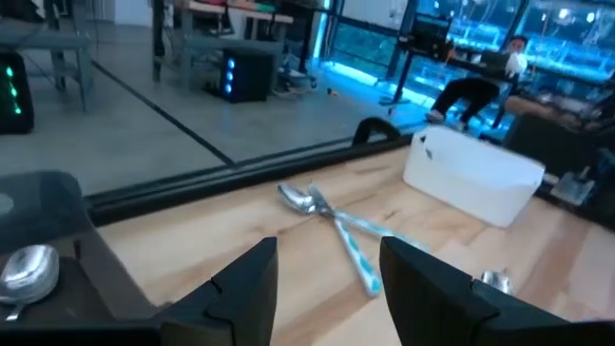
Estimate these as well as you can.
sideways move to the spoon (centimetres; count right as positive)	-21.6
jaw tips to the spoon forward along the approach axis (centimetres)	12.2
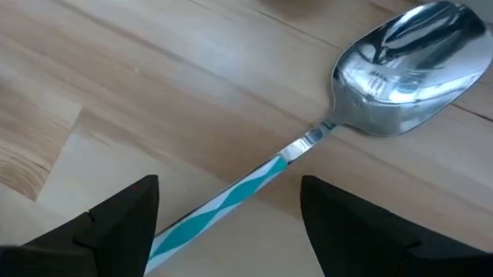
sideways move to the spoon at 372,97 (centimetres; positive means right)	4.6
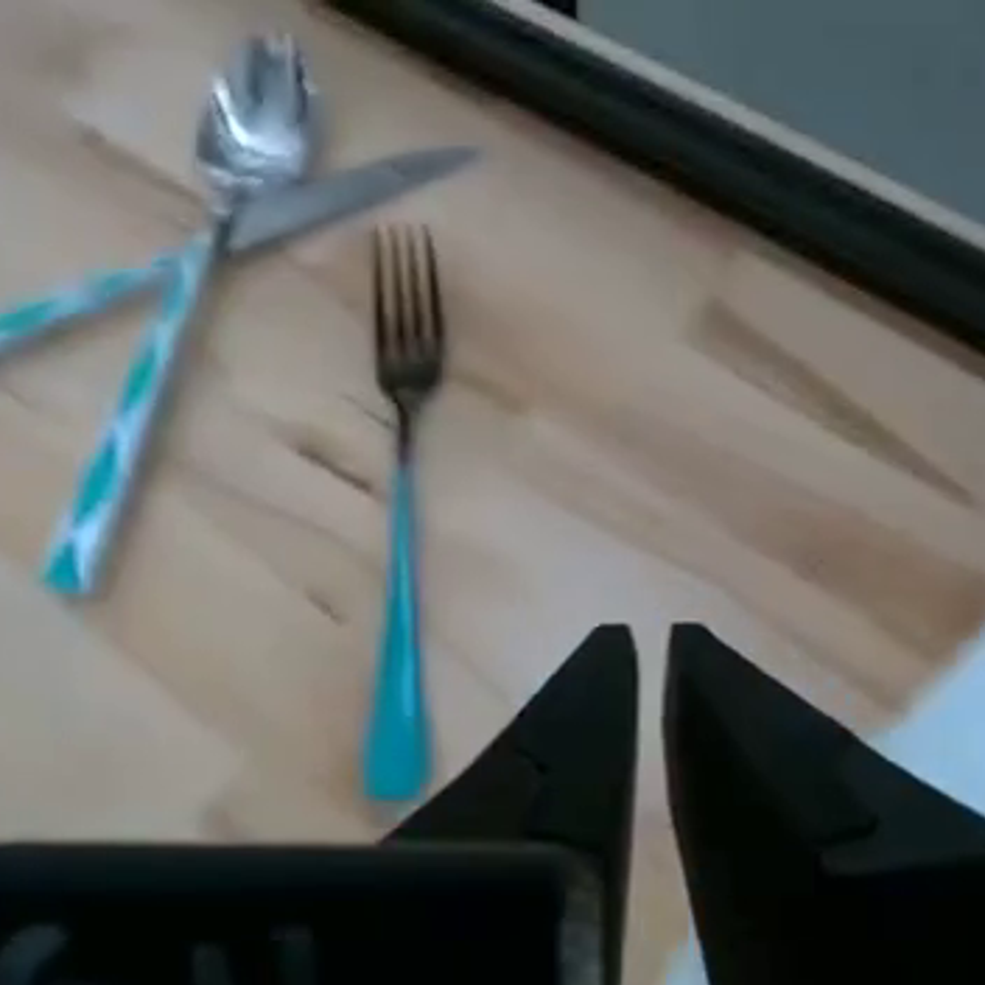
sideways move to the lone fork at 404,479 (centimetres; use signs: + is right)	-6.0
